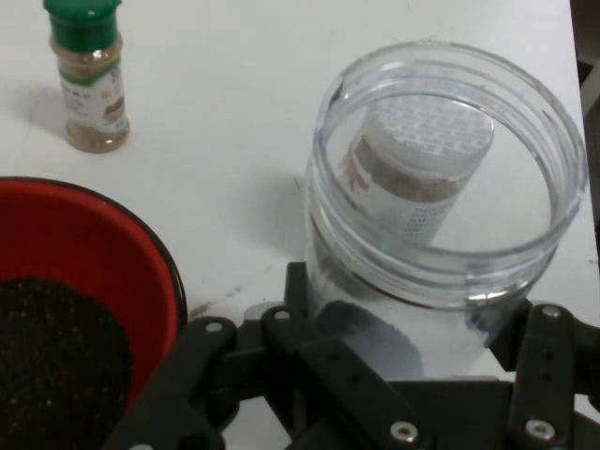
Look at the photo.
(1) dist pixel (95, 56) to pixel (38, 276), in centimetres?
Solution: roughly 12 centimetres
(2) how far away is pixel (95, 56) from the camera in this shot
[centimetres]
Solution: roughly 31 centimetres
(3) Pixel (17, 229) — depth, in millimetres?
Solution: roughly 279 millimetres
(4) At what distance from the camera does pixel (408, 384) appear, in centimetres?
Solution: roughly 12 centimetres
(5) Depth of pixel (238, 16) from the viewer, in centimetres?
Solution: roughly 47 centimetres
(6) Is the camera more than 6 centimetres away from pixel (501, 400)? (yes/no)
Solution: yes
